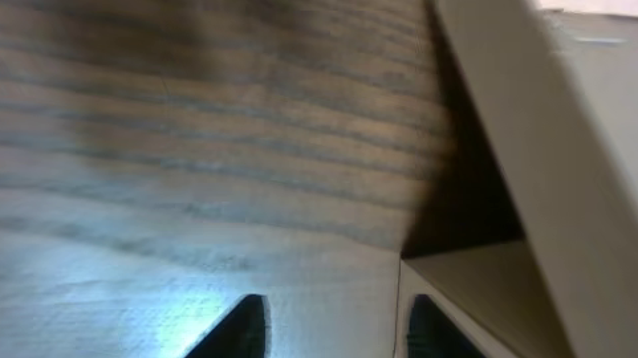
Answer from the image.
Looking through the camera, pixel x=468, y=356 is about 6.6 centimeters away.
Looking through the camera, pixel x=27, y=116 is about 13.2 centimeters away.
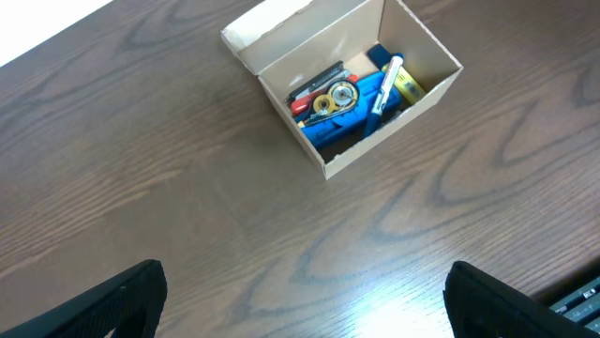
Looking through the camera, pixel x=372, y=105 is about 41.0 centimeters away.
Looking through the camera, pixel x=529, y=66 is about 42.5 centimeters away.
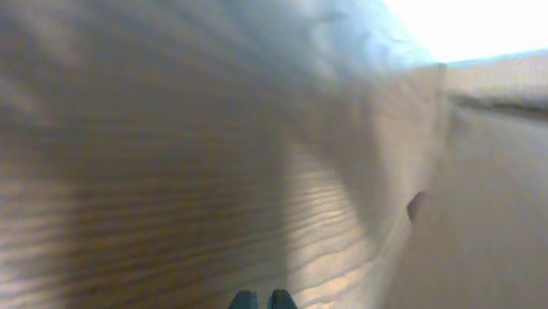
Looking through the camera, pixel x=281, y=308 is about 8.0 centimeters away.
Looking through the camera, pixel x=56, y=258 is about 14.9 centimeters away.
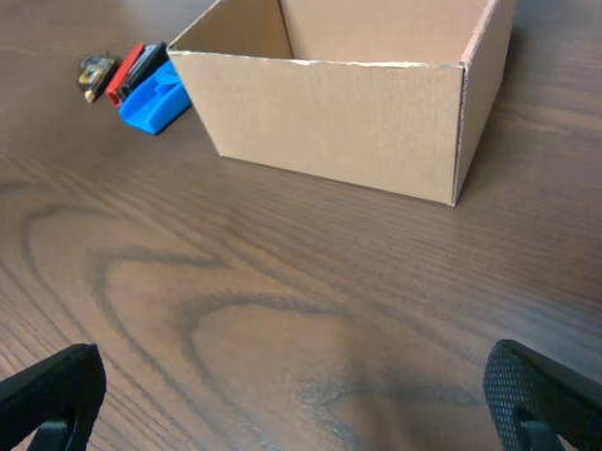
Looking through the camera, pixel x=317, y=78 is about 22.3 centimeters away.
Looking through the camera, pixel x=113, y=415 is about 22.5 centimeters away.
